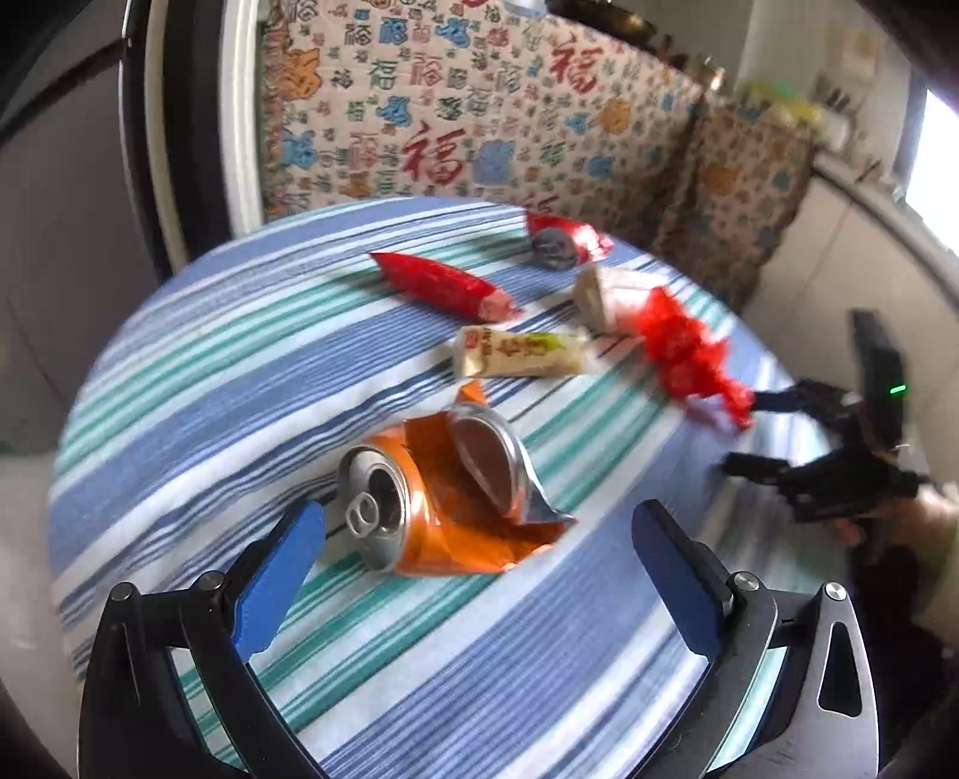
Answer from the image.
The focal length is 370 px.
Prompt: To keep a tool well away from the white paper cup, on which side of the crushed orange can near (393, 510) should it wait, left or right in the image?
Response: Left.

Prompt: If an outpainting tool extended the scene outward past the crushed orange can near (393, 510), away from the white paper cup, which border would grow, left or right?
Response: Left.

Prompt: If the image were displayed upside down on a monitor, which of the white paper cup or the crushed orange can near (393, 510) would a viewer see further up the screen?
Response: The crushed orange can.

